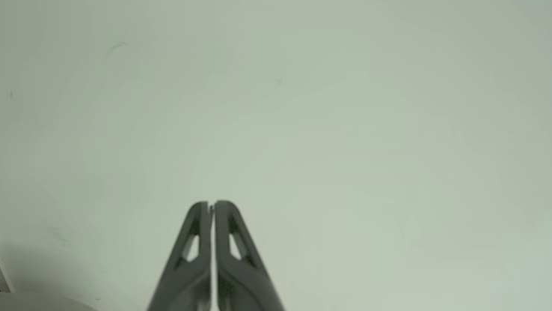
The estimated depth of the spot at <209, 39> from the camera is 52.6 cm.
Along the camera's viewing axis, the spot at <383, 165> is 68.5 cm out.
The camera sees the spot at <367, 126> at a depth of 64.0 cm.
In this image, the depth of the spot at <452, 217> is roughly 76.6 cm.
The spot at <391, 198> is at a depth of 72.4 cm.
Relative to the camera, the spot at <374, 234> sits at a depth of 76.3 cm.
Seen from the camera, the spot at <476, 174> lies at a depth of 72.2 cm.
